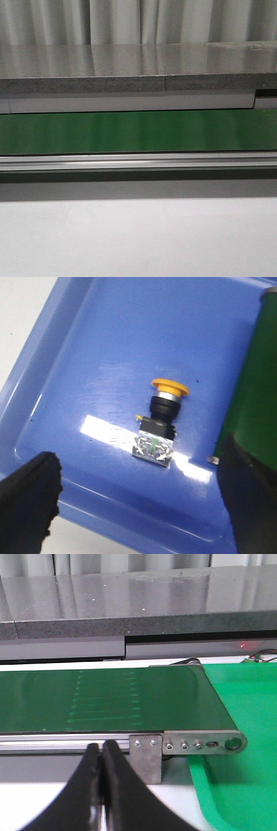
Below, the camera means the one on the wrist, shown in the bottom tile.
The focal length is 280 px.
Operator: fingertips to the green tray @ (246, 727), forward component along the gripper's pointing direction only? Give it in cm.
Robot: ~24.8cm.
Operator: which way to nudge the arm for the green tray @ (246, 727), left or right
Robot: Right.
